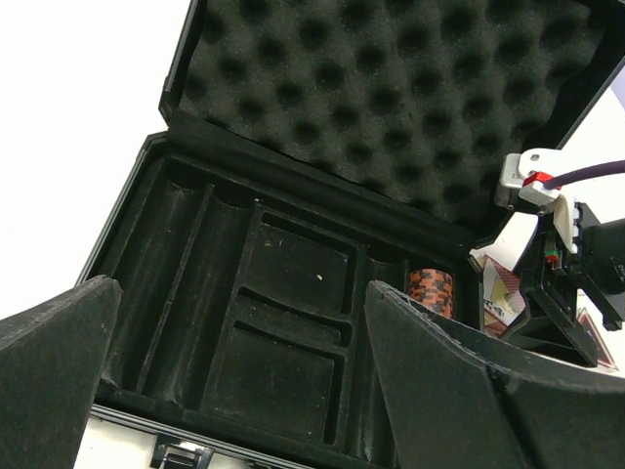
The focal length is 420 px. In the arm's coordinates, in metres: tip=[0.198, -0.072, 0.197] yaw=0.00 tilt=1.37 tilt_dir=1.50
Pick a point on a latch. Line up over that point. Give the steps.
Latch: at (175, 449)
Spot straight below the gripper: (169, 371)
Error right in the picture ≈ 0.004 m
Error up in the picture ≈ -0.051 m
Picture right, in the arm's axes = (cos(yaw), sin(yaw)) = (cos(0.00), sin(0.00)) = (1.000, 0.000)
Picture up, in the arm's axes = (-sin(yaw), cos(yaw)) = (0.000, 1.000)
Move = error right × picture right + error up × picture up = 0.004 × (1.000, 0.000) + (-0.051) × (0.000, 1.000) = (0.004, -0.051) m
Goal = tip + move = (0.198, -0.072) + (0.004, -0.051) = (0.202, -0.123) m
Length of the move = √(0.004² + (-0.051)²) = 0.051 m
Lined up before moving (within 0.02 m)? 0.051 ≥ 0.02, so no
